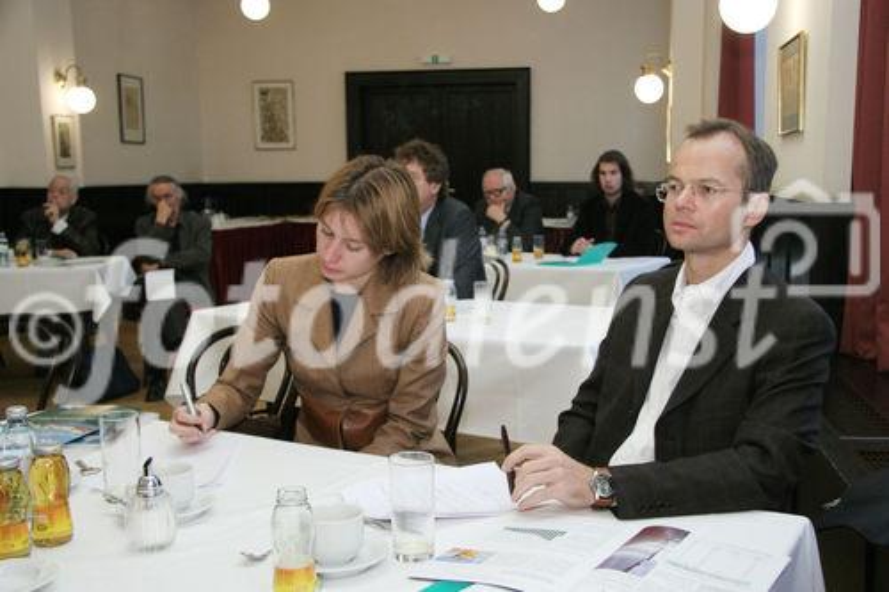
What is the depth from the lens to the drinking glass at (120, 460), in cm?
168.8
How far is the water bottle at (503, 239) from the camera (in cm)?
634.0
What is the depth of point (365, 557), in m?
1.338
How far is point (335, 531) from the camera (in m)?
1.311
